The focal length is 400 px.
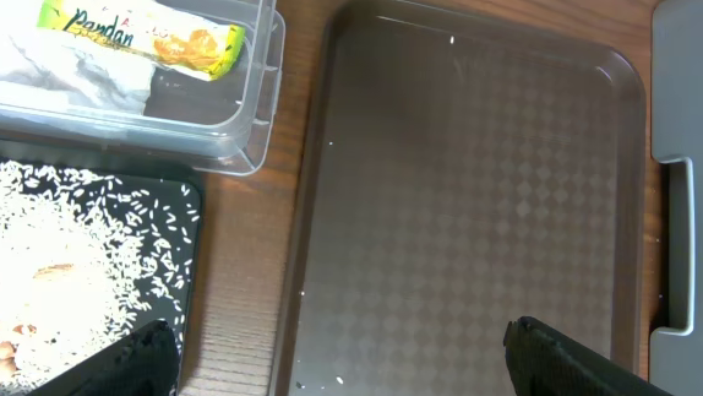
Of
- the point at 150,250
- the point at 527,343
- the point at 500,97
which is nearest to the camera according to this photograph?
the point at 527,343

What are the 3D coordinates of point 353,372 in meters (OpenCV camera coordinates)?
(0.001, 0.134, 0.306)

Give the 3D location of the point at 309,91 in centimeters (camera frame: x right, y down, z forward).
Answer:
(-3.5, -8.7, 32.7)

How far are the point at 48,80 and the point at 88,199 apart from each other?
0.085 m

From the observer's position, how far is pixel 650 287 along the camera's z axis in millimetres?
363

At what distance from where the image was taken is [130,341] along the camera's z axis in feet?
0.261

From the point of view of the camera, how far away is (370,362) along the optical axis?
309 millimetres

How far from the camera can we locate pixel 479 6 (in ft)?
1.204

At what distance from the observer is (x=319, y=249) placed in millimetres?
312

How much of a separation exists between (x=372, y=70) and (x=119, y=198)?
0.224m

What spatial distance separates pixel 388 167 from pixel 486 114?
0.338 feet

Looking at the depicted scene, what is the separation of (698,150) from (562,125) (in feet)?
0.351

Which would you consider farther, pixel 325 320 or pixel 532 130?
pixel 532 130

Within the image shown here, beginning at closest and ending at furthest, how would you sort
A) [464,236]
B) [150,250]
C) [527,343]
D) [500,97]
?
[527,343], [150,250], [464,236], [500,97]

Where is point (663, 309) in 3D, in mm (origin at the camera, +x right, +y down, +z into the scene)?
(280, 100, 362)

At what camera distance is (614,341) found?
0.349m

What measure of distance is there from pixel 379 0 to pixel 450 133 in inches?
5.01

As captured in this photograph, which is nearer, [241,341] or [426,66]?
[241,341]

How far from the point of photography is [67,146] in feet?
0.936

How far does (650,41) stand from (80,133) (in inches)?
20.25

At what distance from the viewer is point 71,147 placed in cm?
28.6

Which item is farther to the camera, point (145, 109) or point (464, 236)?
point (464, 236)

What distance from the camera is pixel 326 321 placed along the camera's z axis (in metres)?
0.306
